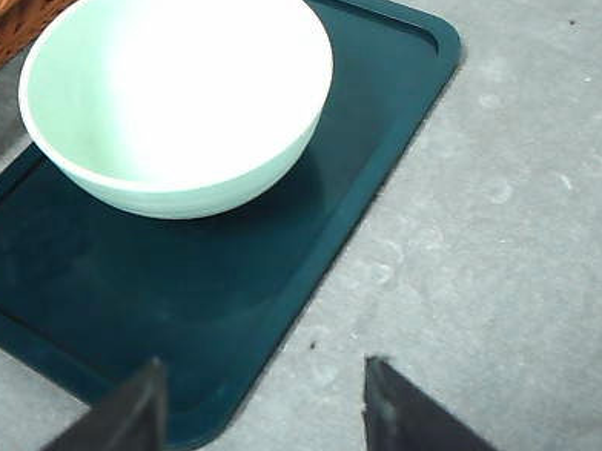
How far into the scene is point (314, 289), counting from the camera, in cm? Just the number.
30

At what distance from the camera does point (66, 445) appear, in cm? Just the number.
9

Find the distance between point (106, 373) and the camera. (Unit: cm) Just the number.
28

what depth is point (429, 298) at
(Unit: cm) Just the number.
30

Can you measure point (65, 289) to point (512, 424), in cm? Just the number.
19

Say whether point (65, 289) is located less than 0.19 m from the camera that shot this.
no

